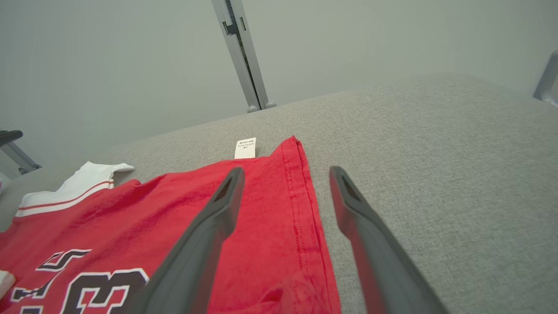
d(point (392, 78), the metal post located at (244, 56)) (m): 0.497
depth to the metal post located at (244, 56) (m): 0.687
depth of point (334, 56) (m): 0.680
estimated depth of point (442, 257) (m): 0.145
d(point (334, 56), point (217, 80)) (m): 0.386
